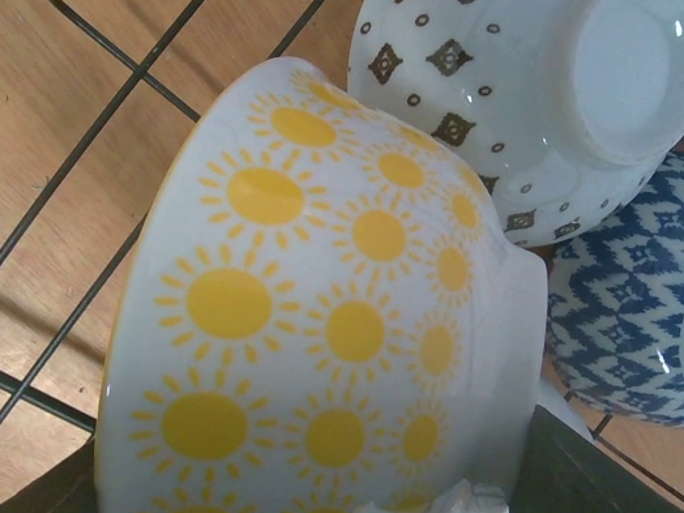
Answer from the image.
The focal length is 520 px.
> What's the range from the camera to the spot at pixel (431, 303), in inches? No need to be exact. Answer in a sentence.
The camera is 3 inches from the spot at pixel (431, 303).
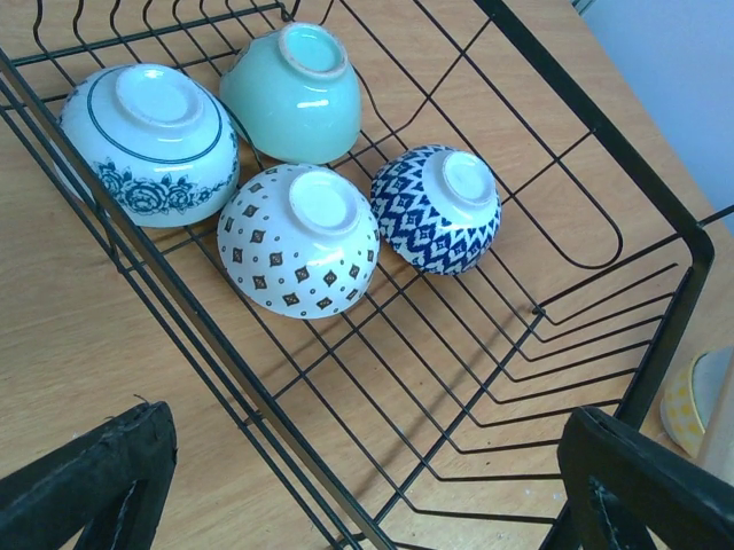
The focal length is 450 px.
> What's the range from the camera to the spot at pixel (120, 31), in inches? No need to be exact. Answer in a sentence.
The camera is 14 inches from the spot at pixel (120, 31).
